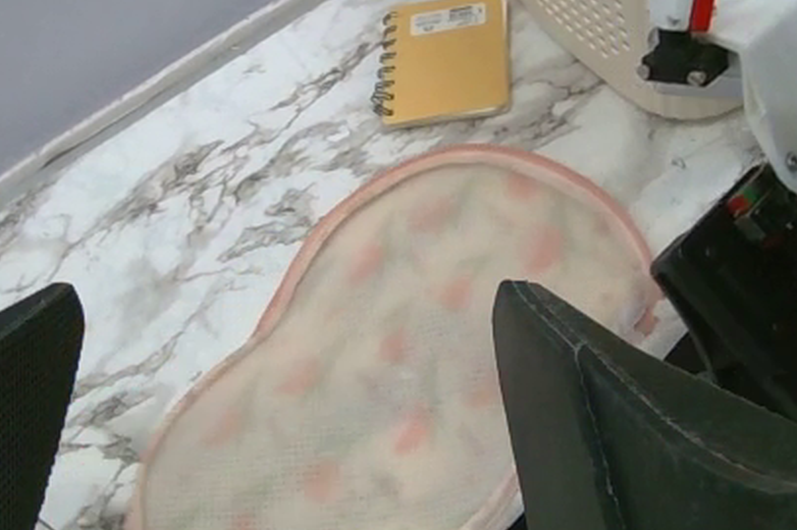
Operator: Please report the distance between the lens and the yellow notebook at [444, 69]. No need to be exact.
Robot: Approximately 55 cm.
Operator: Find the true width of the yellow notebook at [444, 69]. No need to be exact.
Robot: About 8 cm, judging by the image.
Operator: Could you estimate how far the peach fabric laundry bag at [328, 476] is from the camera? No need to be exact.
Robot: 43 cm.
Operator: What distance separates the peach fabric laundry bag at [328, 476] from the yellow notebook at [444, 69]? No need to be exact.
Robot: Looks like 26 cm.
